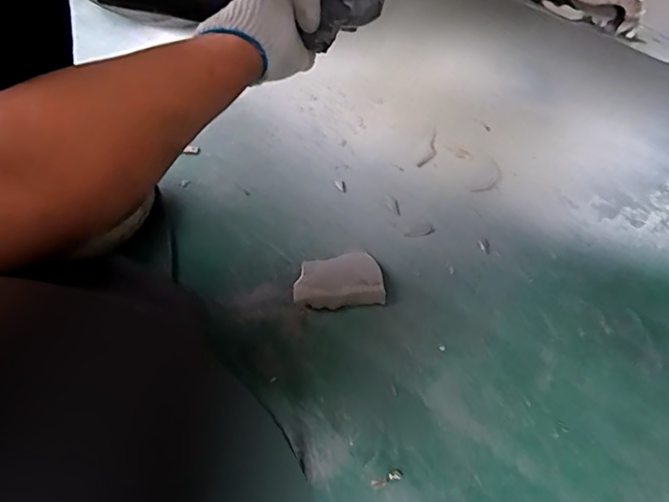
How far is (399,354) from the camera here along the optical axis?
1.814ft

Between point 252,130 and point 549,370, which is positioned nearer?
point 549,370

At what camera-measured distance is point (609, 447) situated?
50.0cm

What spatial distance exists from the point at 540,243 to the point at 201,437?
43.6cm

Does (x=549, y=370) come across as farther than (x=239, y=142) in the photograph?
No

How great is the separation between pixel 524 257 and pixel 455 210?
9.8cm

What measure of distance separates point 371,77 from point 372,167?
16.4 centimetres

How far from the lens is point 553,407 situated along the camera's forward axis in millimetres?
518

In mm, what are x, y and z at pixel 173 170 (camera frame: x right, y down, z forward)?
(-213, -106, 681)

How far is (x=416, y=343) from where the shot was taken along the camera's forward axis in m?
0.555

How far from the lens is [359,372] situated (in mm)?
548

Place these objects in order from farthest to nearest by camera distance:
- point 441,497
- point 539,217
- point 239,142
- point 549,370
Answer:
point 239,142
point 539,217
point 549,370
point 441,497

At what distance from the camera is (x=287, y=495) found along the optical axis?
0.525 m

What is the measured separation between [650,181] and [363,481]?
0.500 metres

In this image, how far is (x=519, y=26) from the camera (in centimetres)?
79.6

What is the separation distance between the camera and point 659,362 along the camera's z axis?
1.760 feet

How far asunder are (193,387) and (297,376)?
110 millimetres

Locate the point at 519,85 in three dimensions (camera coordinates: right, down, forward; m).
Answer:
(0.266, -0.238, 0.738)

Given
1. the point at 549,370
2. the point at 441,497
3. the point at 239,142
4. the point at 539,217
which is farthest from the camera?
the point at 239,142

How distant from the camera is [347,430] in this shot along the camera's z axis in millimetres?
521

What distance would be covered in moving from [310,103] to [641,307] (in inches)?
19.33

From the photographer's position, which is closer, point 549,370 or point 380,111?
point 549,370

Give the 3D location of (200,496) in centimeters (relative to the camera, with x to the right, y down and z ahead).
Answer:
(-12.5, 22.9, 48.0)
